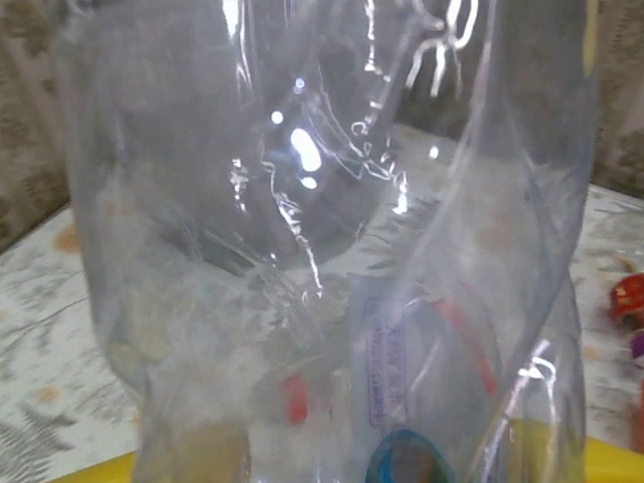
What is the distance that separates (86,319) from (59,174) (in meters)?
0.189

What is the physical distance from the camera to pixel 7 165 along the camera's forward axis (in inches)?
19.91

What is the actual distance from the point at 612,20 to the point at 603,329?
1.054 feet

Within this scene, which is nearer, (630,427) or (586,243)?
(630,427)

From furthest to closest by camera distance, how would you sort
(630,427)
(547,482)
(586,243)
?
(586,243), (630,427), (547,482)

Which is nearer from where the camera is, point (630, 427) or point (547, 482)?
point (547, 482)

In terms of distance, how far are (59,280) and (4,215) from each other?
101 millimetres

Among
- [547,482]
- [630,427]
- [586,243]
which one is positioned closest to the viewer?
[547,482]

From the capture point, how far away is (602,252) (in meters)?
0.498

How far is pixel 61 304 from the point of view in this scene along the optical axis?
18.20 inches

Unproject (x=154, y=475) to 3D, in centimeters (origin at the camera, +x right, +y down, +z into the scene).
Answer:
(-2.4, 3.3, 7.4)

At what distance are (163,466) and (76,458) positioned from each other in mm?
350

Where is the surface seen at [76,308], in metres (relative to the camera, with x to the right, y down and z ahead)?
(-0.210, 0.058, 0.459)

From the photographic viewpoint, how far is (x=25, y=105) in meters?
0.504

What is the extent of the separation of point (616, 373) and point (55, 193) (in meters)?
0.569

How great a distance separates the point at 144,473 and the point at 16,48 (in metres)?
0.511

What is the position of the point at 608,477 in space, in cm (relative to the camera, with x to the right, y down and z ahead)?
(3.9, 3.2, 6.6)

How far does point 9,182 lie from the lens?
514 millimetres

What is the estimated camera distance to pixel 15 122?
19.68 inches

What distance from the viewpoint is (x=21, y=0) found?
468 millimetres

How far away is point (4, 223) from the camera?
20.62 inches

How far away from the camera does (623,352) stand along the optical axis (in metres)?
0.420
